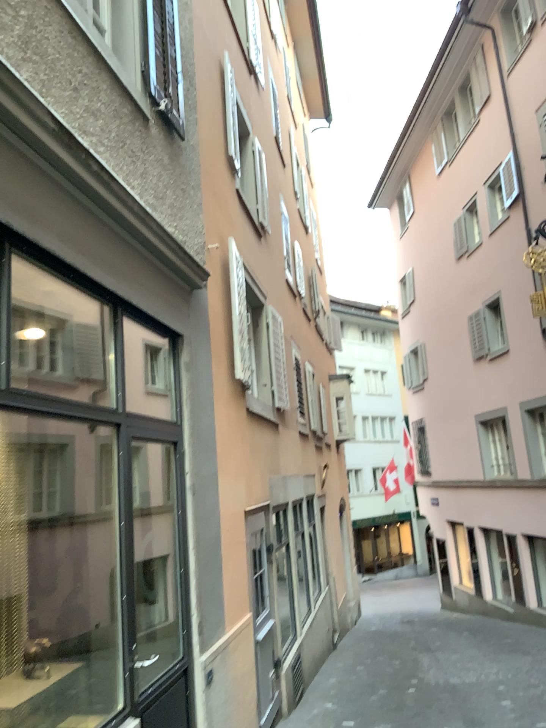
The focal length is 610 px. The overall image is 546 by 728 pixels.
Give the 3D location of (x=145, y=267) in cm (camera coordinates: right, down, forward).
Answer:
(-83, -61, 395)

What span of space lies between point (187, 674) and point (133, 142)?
3.52 metres

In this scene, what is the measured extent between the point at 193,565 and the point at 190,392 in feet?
4.18

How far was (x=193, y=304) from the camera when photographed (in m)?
4.72

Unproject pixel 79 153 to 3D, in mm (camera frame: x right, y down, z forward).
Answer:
(-928, -994, 2912)

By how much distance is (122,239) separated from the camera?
3.62 m

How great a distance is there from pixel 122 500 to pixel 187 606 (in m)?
1.39

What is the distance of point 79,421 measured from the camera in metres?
2.98

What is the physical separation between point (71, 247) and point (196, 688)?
296 cm

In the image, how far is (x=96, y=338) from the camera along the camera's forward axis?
3.36 meters

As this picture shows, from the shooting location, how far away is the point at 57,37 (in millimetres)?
2998

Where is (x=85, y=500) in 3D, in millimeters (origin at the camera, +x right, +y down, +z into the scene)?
(-1479, 1086, 4781)

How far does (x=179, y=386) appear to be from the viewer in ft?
15.1

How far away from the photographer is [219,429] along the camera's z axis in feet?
15.8

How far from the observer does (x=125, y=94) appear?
12.8 feet

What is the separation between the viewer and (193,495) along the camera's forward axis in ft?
14.9
